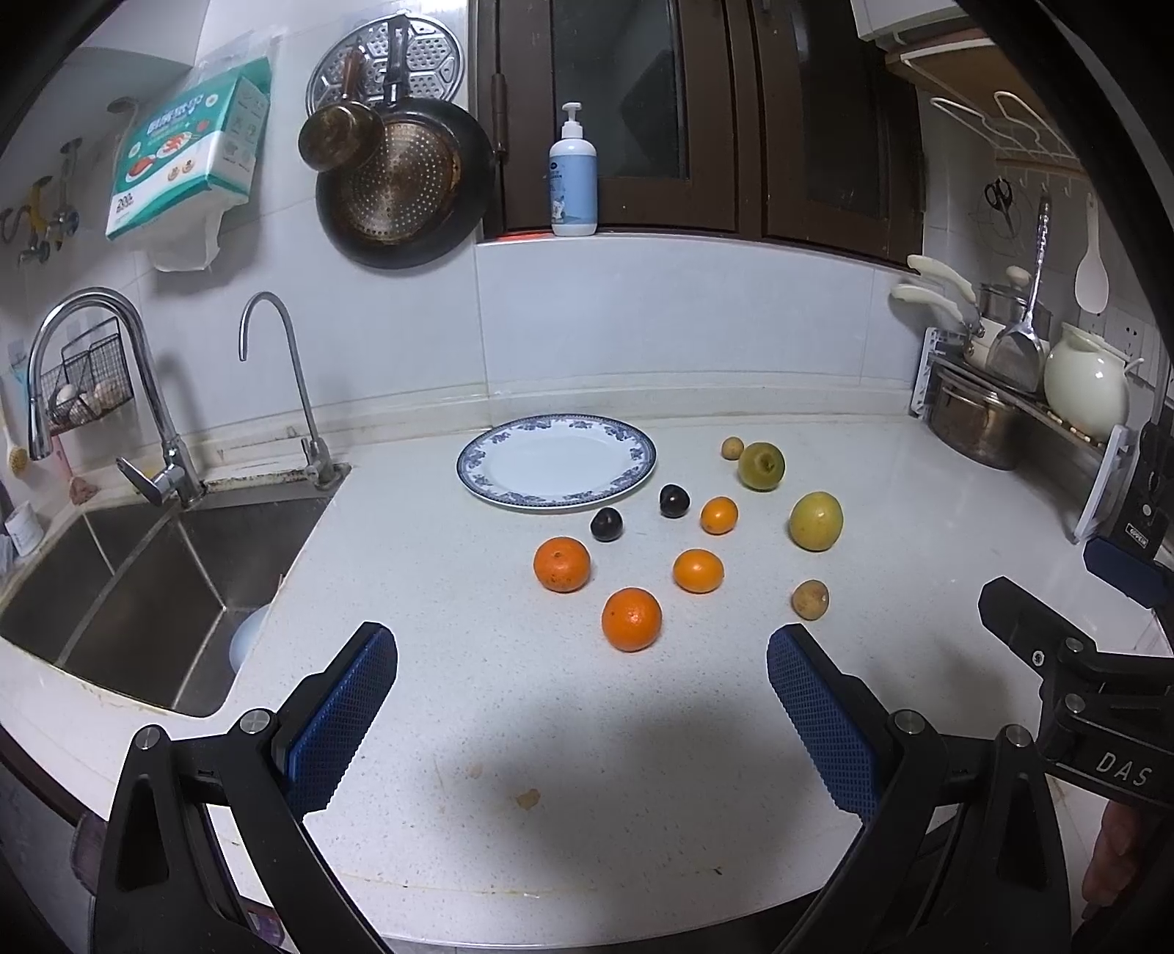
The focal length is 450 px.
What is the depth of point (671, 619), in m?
0.30
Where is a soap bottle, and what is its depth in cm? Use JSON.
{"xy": [572, 157], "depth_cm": 42.6}
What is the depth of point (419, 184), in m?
0.39
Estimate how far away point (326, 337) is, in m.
0.51
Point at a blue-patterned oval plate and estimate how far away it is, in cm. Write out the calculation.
Position in the image: (548, 461)
Edges: (457, 462), (654, 462)
Size in pixels = 654 - 457 = 197 px
True size: about 21.5 cm
Depth = focal length * true size / size in pixels = 450 * 21.5 / 197 = 49.1 cm
